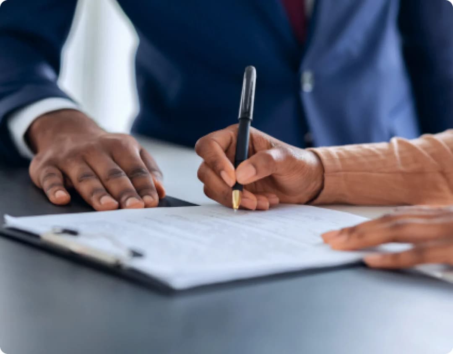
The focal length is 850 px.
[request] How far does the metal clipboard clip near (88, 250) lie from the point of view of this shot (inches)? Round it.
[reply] ~27 in
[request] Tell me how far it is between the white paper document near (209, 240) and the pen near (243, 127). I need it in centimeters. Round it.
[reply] ~20 cm
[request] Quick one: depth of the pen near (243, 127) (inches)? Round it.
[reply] ~35 in
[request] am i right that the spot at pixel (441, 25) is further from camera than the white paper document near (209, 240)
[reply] yes
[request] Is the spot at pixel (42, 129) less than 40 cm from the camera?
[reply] no
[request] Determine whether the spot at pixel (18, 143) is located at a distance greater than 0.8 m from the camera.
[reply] yes
